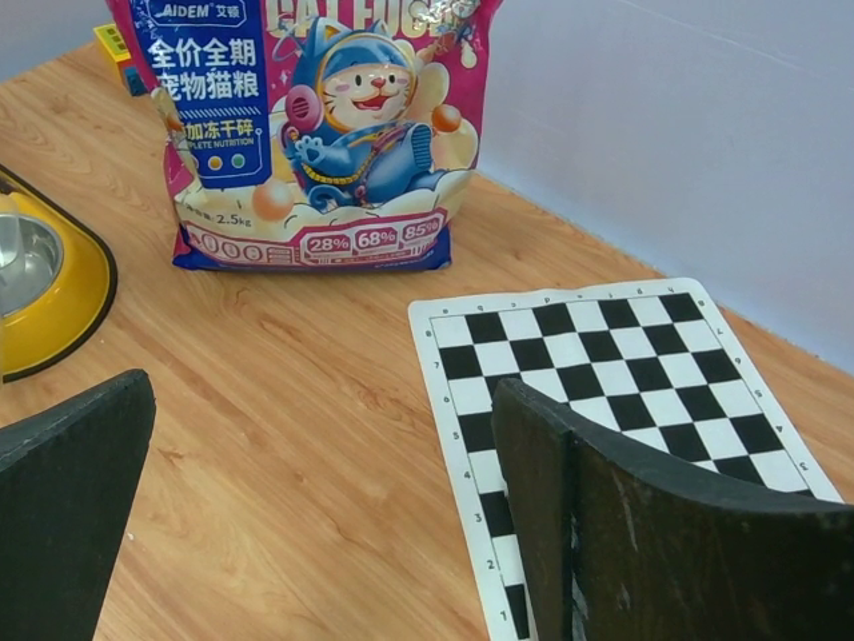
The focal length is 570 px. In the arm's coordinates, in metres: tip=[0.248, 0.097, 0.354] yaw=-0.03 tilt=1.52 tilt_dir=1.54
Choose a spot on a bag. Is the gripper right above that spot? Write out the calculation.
Bag: pixel (315, 94)
Spot straight below the gripper: (305, 617)
Offset right in the image ≈ -0.009 m
Offset up in the image ≈ 0.347 m
Image right, in the arm's axes = (cos(yaw), sin(yaw)) = (cos(-0.03), sin(-0.03)) = (1.000, -0.030)
Image up, in the arm's axes = (-sin(yaw), cos(yaw)) = (0.030, 1.000)
Move = offset right * image right + offset up * image up = -0.009 * (1.000, -0.030) + 0.347 * (0.030, 1.000) = (0.001, 0.347) m
Goal = tip + move = (0.248, 0.097) + (0.001, 0.347) = (0.249, 0.444) m
Distance to move = sqrt(0.001^2 + 0.347^2) = 0.347 m
Lined up (within 0.02 m)? 0.347 >= 0.02, so no
